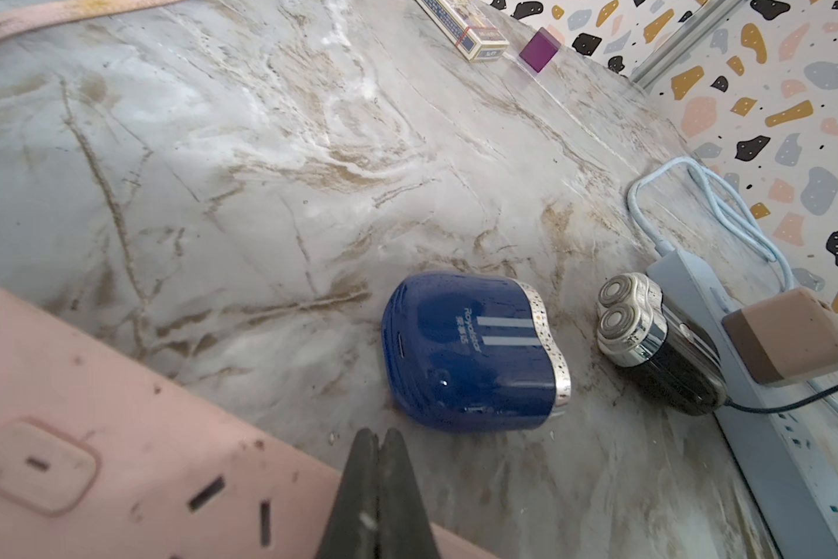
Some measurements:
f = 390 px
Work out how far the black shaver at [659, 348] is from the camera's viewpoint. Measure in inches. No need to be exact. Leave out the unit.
8

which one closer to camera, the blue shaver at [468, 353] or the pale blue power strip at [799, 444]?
blue shaver

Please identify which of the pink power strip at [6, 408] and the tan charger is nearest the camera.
pink power strip

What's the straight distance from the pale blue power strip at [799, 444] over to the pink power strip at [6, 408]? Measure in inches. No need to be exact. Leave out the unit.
14

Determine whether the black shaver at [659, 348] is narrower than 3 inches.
Yes.

